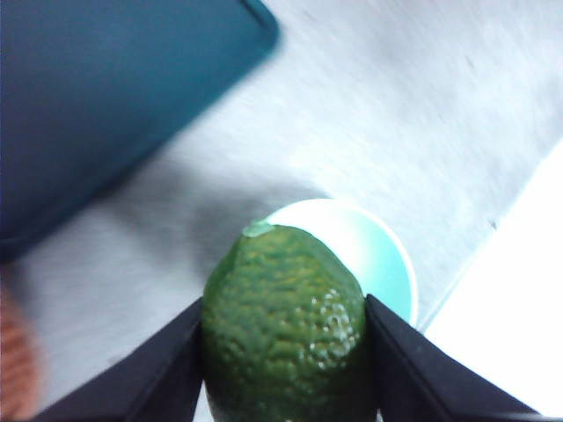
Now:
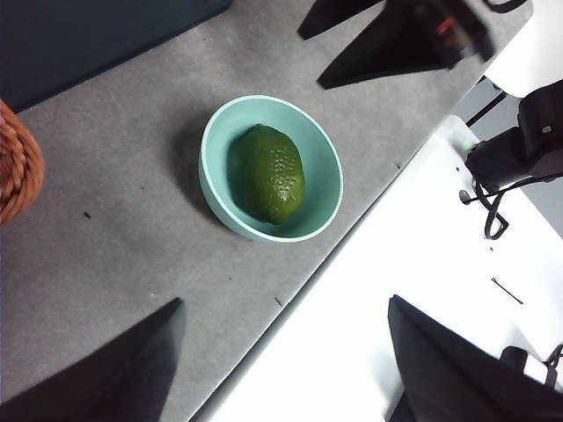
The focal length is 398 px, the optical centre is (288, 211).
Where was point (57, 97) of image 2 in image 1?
[77, 218]
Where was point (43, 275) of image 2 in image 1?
out of view
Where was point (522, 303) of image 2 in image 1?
out of view
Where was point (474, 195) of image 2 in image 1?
out of view
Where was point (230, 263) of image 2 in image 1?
hidden
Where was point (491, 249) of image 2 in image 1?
out of view
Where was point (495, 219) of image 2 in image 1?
out of view
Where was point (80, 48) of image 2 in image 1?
[99, 152]
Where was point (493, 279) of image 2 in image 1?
out of view
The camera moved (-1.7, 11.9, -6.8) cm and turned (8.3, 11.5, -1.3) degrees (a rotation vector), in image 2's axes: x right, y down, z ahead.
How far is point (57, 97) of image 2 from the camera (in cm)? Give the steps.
In image 1: (77, 218)
Lens distortion: small
Corrected for the turn = (77, 218) rotated by (-8.3, -11.5, 1.3) degrees = (-44, 275)
Disparity in y = 275 - 97 = 178 px
Pixels from centre = 275 - 211 = 64 px
Depth = (focal length × move down - pixels from centre × move ahead) / disparity = (398 × 11.9 - 64 × (-6.8)) / 178 = (4736.2 - (-435.2)) / 178 = 5171.4 / 178 = 29.1 cm
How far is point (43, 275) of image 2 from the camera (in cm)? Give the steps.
In image 1: out of view, so can't triangulate
Depth ≈ 25.5 cm
